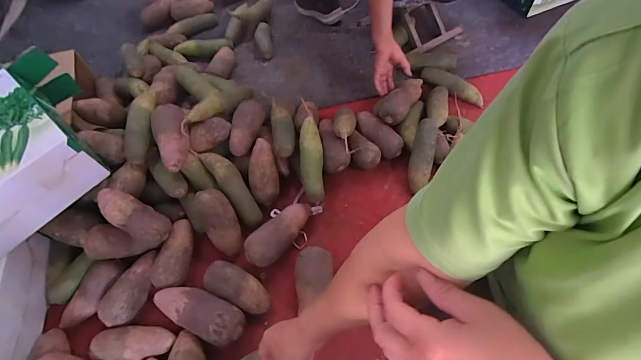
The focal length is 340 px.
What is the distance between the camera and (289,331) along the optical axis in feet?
1.42

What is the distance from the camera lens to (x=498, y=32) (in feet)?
3.78

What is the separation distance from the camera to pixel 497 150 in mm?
205

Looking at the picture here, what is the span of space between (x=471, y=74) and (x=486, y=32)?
0.21m

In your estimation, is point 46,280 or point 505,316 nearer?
point 505,316

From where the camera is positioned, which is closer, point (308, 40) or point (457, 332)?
point (457, 332)

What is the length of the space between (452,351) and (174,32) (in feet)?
4.35

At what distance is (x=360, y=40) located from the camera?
1.17 metres

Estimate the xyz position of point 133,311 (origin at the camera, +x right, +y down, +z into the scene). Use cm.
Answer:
(-37.9, 26.7, 68.8)

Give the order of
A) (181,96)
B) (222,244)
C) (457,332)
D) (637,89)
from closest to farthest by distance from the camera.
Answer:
1. (637,89)
2. (457,332)
3. (222,244)
4. (181,96)

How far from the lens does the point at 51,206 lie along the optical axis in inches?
26.90

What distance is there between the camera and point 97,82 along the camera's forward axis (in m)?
1.07

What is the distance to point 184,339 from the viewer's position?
0.66 m

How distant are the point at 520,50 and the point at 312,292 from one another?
99.9 cm

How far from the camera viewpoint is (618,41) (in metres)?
0.15

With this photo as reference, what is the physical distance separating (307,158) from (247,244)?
0.25 meters

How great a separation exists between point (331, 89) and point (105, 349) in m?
0.86

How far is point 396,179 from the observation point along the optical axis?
34.44 inches

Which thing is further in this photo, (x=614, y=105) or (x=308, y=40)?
(x=308, y=40)

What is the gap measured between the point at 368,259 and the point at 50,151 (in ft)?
2.11

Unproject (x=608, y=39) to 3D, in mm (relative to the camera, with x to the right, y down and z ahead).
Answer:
(130, -64, 153)

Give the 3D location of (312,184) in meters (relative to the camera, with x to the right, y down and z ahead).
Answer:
(-0.019, 0.011, 0.787)

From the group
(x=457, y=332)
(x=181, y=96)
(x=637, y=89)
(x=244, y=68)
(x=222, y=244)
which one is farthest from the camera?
(x=244, y=68)
